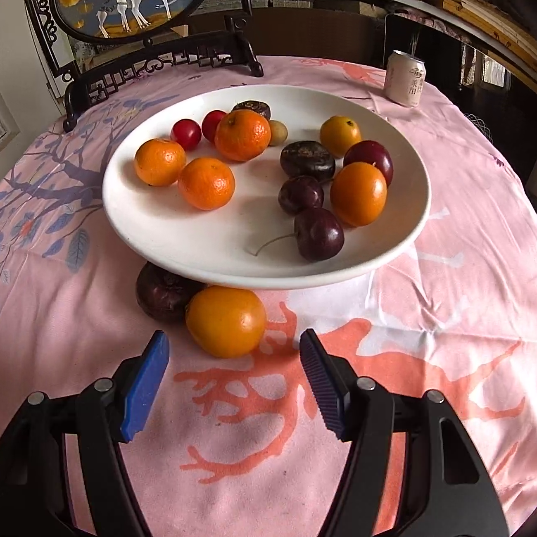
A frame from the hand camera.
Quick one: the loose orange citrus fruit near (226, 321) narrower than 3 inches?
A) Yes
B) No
A

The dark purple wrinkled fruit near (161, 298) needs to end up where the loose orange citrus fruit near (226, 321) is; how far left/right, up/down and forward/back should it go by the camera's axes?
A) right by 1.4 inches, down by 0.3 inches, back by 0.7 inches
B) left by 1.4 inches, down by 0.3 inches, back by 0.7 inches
A

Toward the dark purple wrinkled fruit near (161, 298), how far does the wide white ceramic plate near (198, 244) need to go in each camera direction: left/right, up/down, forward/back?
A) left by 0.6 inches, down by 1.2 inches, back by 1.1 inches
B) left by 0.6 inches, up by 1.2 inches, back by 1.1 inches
A

